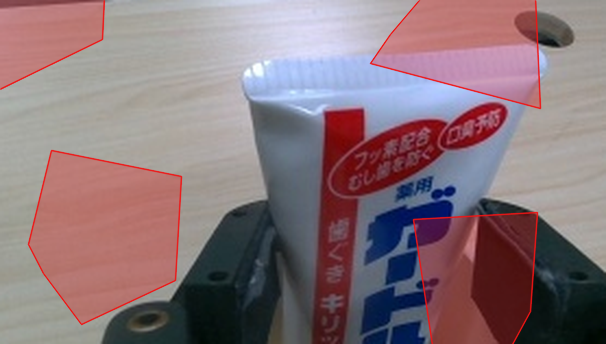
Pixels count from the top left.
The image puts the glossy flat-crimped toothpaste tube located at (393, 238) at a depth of 8.9 cm.
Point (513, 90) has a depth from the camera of 7.9 cm.
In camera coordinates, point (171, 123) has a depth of 28.5 cm.
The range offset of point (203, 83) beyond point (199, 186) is 5.2 cm.
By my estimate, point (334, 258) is 8.9 cm from the camera.
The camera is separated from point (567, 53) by 36.0 cm.
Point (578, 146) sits 29.5 cm from the camera.
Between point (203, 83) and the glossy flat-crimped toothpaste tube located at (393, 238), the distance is 24.4 cm.
